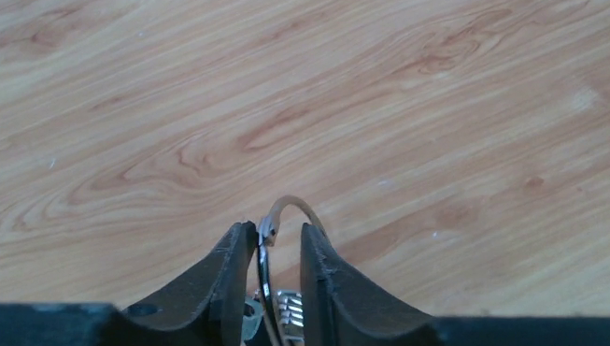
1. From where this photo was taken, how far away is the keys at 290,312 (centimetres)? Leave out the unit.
19.8
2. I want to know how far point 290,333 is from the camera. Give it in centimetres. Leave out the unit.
19.4
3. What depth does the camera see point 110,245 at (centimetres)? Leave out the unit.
23.4
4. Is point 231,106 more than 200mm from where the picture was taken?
Yes
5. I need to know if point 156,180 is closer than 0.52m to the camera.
Yes
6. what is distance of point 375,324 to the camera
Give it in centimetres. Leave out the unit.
6.3
